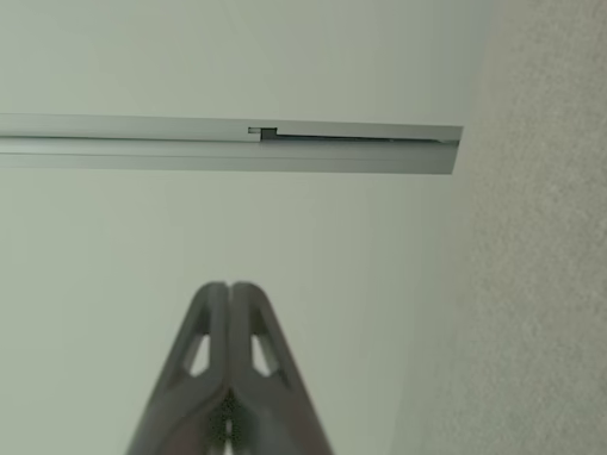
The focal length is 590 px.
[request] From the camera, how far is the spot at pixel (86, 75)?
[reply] 66.6 cm
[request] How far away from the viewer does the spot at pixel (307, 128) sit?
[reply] 72.3 cm
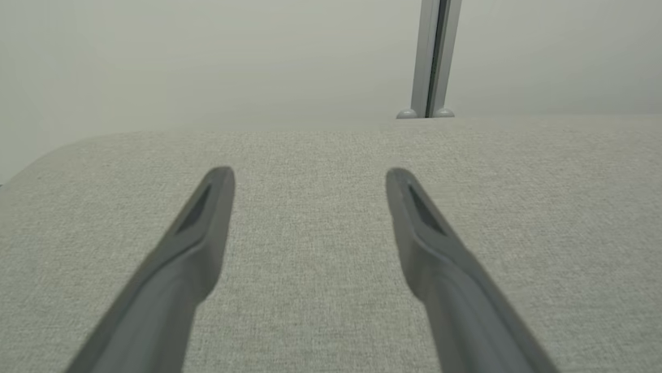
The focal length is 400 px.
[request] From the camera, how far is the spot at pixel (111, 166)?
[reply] 39.1 cm
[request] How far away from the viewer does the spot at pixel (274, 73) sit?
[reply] 72.6 cm
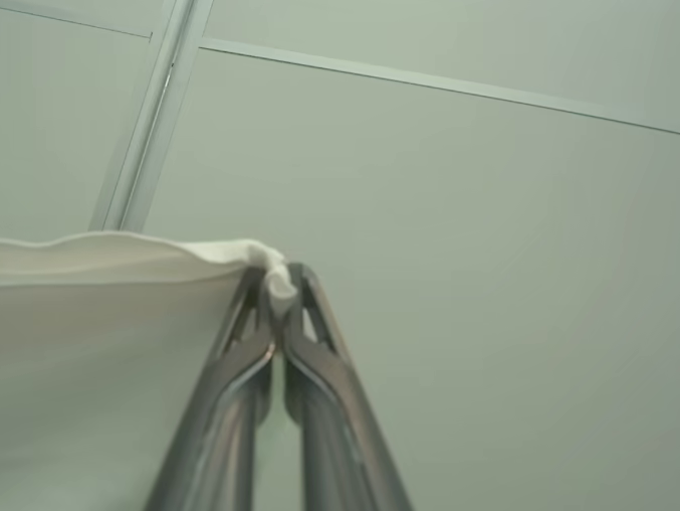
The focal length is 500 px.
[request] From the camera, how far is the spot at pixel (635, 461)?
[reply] 64.4 cm
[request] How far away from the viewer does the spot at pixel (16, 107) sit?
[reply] 66.8 cm
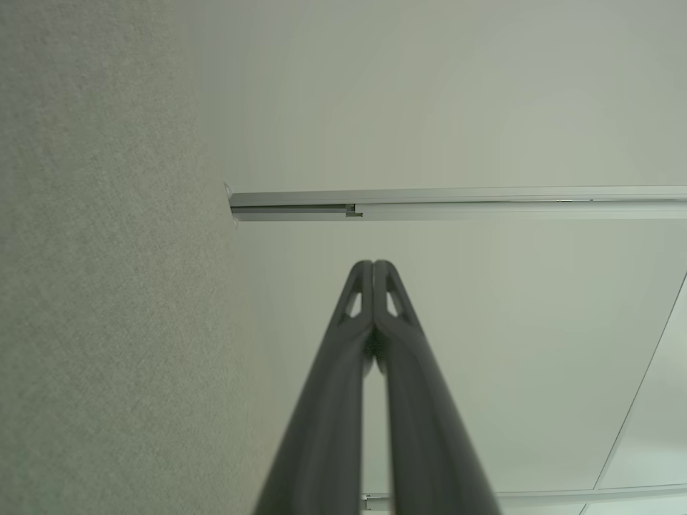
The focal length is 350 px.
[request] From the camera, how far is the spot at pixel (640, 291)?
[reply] 74.8 cm
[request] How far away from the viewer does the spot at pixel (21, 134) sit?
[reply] 16.7 cm
